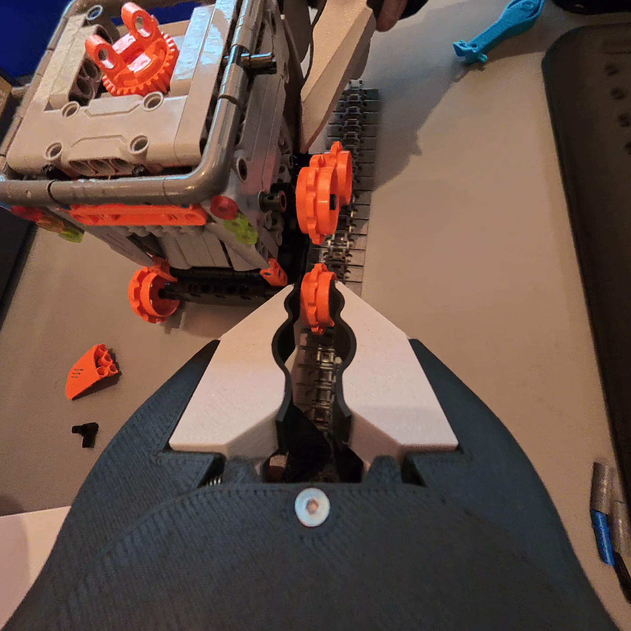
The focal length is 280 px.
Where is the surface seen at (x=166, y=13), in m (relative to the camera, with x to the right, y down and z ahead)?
(-0.073, -0.147, 0.135)

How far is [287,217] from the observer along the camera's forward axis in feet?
0.489

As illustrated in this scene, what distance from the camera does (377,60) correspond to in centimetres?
23.8

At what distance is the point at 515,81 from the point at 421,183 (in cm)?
11.6

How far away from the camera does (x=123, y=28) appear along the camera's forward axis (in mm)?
111

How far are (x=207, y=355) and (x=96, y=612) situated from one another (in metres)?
0.057

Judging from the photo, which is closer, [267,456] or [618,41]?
[267,456]

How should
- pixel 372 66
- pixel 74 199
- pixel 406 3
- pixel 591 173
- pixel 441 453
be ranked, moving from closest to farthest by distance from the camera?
pixel 441 453 → pixel 74 199 → pixel 406 3 → pixel 591 173 → pixel 372 66

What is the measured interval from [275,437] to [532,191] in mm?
239

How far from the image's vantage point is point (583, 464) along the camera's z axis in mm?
159

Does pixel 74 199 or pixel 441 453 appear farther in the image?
pixel 74 199

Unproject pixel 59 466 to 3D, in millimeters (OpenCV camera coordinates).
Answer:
(-175, 103, 188)

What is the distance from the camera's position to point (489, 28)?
0.724 ft

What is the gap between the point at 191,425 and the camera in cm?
6.7

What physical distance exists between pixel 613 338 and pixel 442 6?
0.993 ft

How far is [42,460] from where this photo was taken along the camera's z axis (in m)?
0.190

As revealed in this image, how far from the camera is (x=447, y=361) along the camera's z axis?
17.9 centimetres

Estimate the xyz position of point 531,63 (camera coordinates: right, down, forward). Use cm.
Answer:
(17.1, -20.0, 22.2)

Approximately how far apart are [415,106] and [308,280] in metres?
0.190

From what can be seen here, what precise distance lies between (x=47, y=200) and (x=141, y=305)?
0.091 m

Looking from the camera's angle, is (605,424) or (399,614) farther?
(605,424)

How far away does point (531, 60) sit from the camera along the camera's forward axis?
0.730 feet

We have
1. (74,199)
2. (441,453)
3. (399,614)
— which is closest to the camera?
(399,614)
